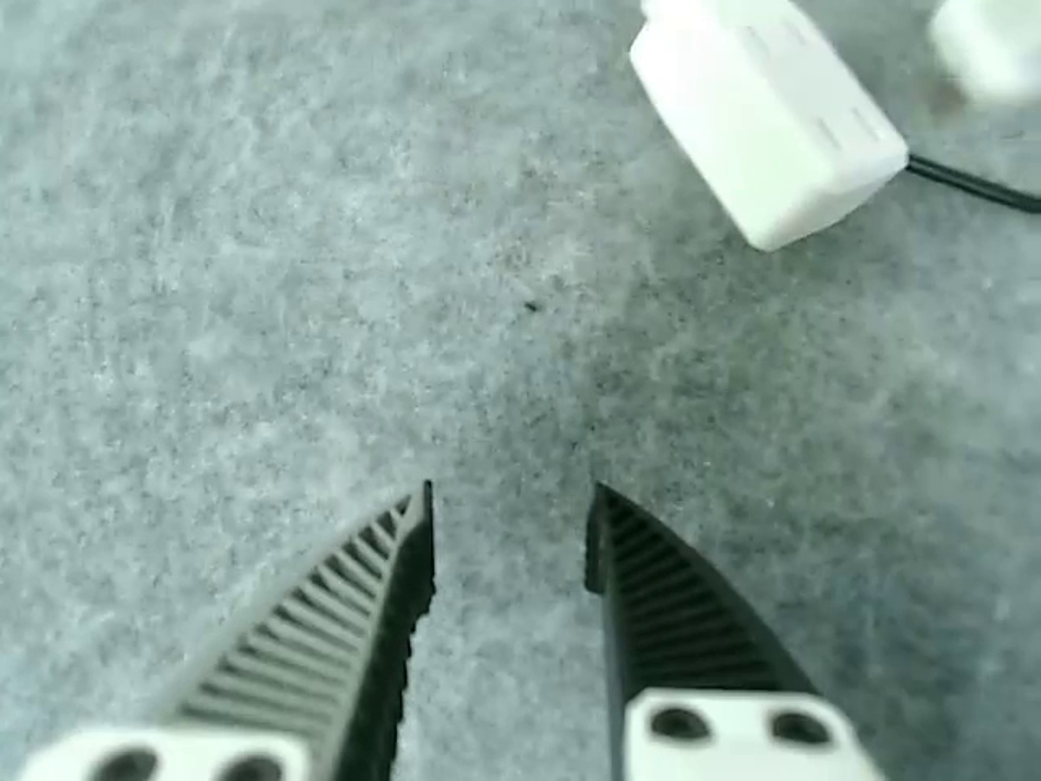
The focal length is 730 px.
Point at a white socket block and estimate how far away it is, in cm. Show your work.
Pixel: (765, 122)
Edge pixels: (683, 151), (832, 46)
Size in the image = √((832 - 683)² + (151 - 46)²) = 182 px
Physical size ≈ 3.3 cm
Distance = focal length × physical size / size in the image = 730 × 3.3 / 182 = 13.2 cm
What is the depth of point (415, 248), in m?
0.160
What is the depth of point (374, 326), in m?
0.158
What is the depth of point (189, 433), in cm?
16.1
